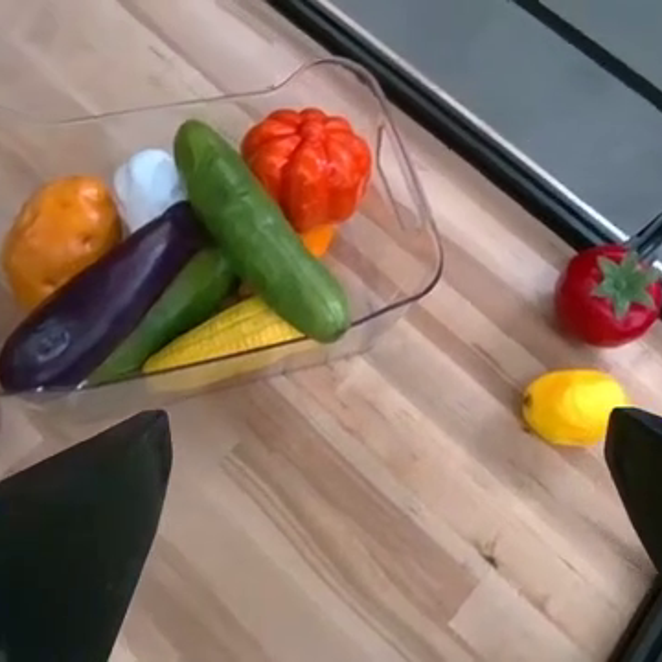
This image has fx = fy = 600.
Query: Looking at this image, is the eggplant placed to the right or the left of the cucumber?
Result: Left.
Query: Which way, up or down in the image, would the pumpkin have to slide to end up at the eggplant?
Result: Down.
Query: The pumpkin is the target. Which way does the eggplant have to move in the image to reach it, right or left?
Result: Right.
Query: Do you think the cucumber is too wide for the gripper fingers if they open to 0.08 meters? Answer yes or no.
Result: No.
